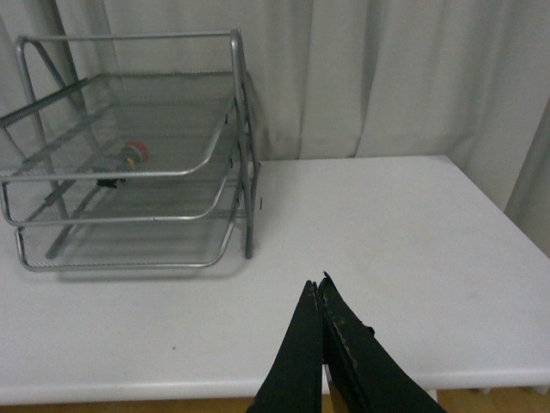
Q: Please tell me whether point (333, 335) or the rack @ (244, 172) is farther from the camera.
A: The rack @ (244, 172)
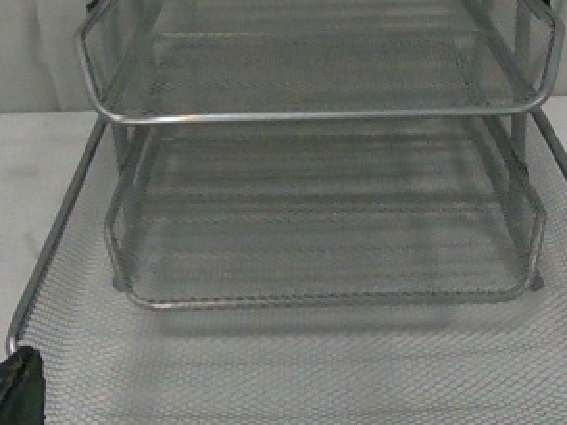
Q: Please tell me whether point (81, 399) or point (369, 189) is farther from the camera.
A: Point (369, 189)
